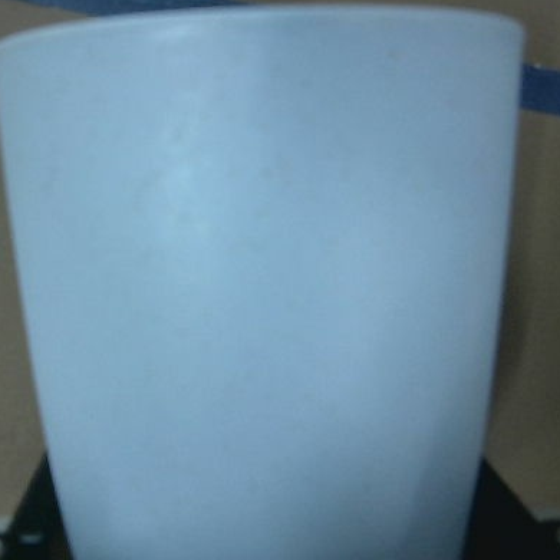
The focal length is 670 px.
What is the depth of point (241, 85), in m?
0.075
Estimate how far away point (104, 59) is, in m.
0.078
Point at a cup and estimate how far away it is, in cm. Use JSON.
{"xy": [260, 194], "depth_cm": 7.8}
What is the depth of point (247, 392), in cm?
8.4
